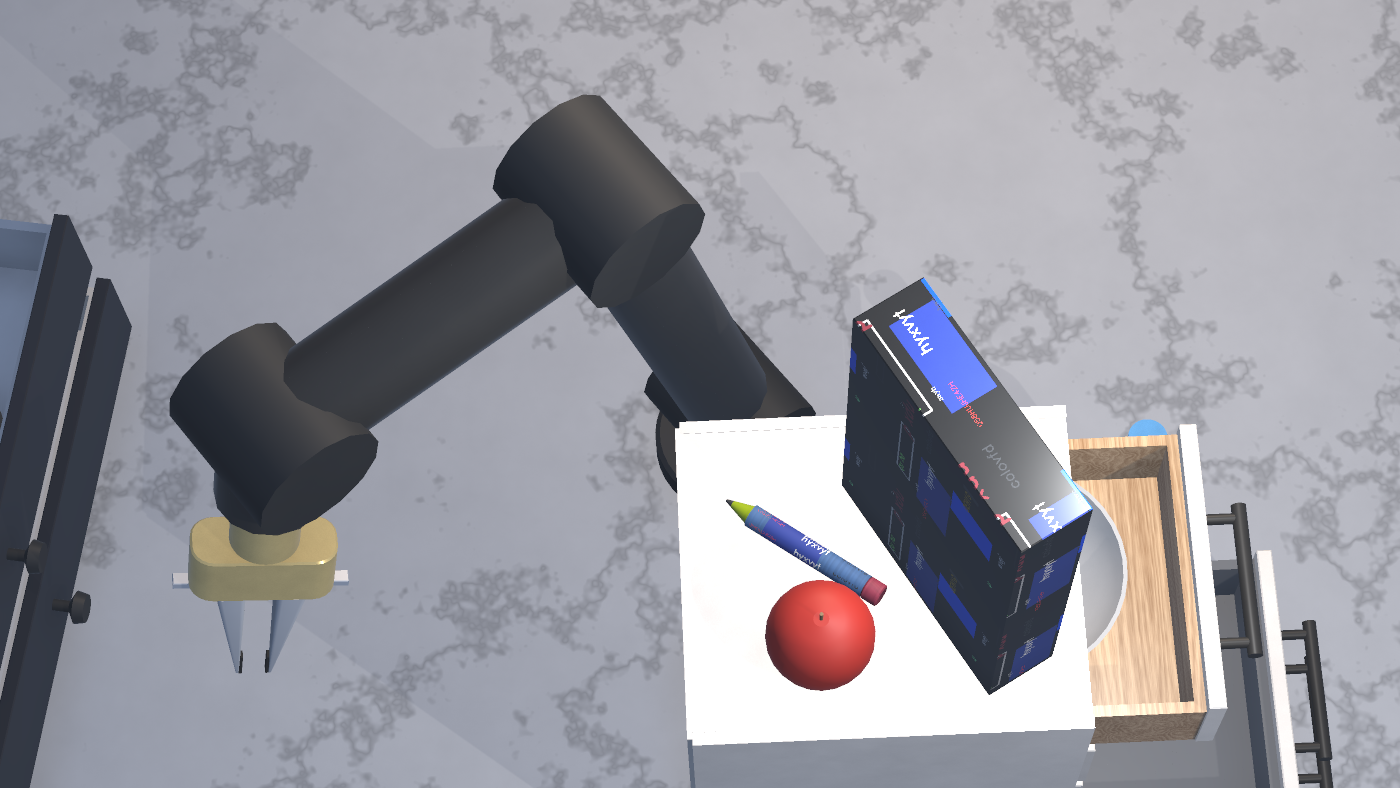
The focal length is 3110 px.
Question: Say whether the marker at (810, 552) sits closer to the lens than the spot at pixel (1335, 46) does. (yes/no)
Answer: yes

Question: Say whether the spot at pixel (222, 560) sits closer to the lens than the box at (960, 486) does. (yes/no)
Answer: no

Question: Say whether the spot at pixel (742, 604) sits closer to the lens than the spot at pixel (895, 27) does. (yes/no)
Answer: yes

Question: dist the marker at (810, 552) to the box at (960, 486)? A rough figure will do.
Answer: roughly 0.3 m

